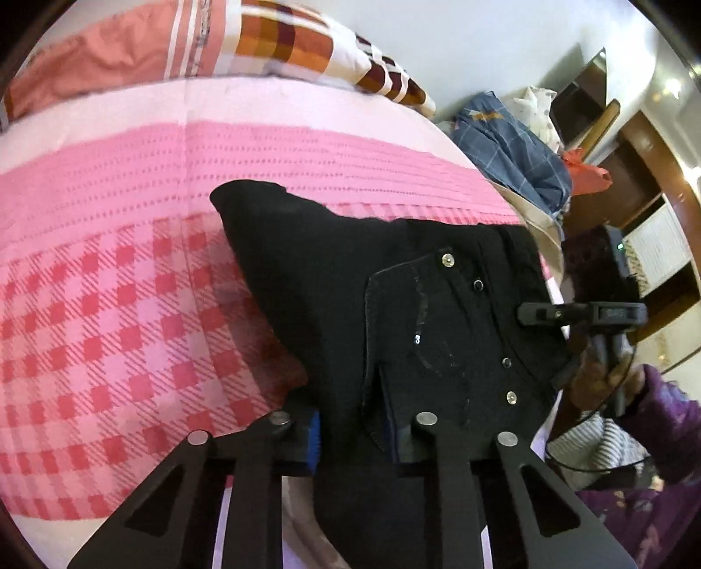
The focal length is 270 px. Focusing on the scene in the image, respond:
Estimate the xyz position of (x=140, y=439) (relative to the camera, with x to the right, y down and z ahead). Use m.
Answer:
(-0.104, 0.070, 0.089)

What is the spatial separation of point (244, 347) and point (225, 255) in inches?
2.39

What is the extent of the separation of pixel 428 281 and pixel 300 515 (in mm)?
161

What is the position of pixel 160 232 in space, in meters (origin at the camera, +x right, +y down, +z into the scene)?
(-0.124, -0.042, 0.140)

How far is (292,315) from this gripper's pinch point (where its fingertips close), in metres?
0.04

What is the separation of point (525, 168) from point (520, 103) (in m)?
0.36

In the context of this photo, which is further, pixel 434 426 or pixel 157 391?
pixel 157 391

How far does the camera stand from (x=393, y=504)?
0.10 m

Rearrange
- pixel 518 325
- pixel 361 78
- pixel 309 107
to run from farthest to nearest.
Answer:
1. pixel 361 78
2. pixel 309 107
3. pixel 518 325

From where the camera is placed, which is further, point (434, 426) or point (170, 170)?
point (170, 170)

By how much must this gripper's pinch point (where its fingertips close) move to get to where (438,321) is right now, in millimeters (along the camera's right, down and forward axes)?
(56, -19, 36)

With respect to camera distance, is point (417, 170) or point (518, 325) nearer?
point (518, 325)

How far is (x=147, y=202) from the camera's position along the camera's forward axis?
0.468ft

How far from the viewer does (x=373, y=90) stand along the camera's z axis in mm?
438

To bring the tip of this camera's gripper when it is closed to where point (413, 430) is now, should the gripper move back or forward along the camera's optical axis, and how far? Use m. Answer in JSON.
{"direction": "back", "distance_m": 0.057}

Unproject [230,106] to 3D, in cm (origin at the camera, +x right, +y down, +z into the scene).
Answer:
(-14.0, -22.0, 23.3)

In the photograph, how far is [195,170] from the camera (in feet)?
0.57

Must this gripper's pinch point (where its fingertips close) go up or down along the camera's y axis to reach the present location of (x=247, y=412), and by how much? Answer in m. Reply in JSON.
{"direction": "down", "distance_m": 0.025}

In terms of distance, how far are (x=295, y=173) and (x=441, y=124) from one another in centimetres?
85.3

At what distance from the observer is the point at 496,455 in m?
0.06

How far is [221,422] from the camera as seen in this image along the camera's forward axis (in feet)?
0.38

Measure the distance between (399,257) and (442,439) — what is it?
0.12 m

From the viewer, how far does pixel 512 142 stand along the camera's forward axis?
0.68m

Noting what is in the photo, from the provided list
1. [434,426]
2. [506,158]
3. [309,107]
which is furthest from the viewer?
[506,158]

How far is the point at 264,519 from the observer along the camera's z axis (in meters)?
0.04

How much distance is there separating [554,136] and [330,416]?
1.33 meters

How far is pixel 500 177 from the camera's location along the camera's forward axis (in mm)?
672
